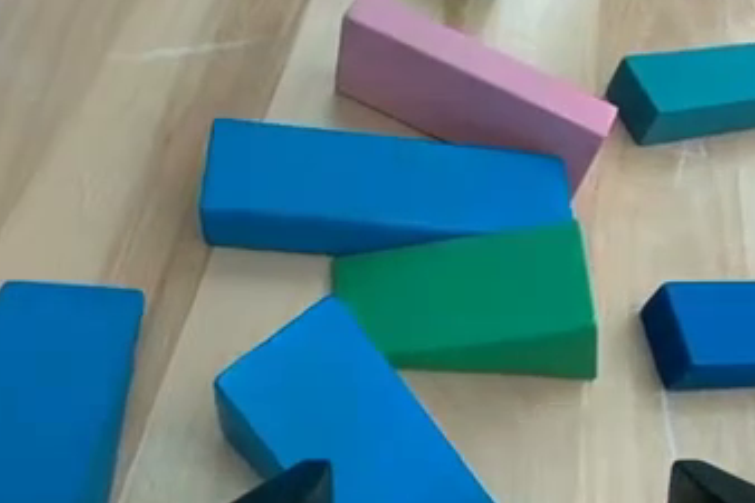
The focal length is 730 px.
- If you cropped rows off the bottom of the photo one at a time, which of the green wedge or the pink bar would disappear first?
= the green wedge
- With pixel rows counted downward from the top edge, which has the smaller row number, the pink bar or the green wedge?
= the pink bar
